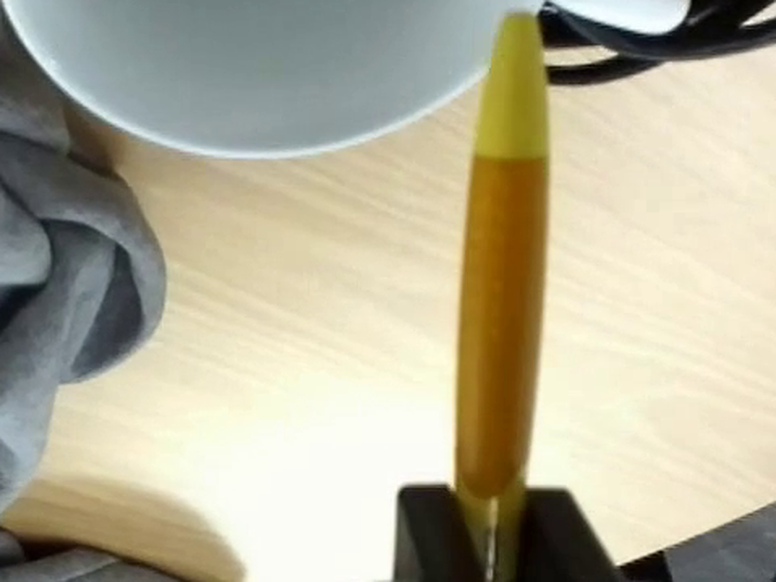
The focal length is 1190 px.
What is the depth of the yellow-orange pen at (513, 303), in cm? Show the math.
Real span: about 1.1 cm
Opposite edges: (459, 301), (544, 305)
Apparent span = sqrt((544 - 459)^2 + (305 - 301)^2) = 85 px
Depth = focal length * real span / apparent span = 1190 * 1.1 / 85 = 15.4 cm
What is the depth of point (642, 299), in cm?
47.1
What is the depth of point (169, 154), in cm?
36.8
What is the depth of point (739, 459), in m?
0.61
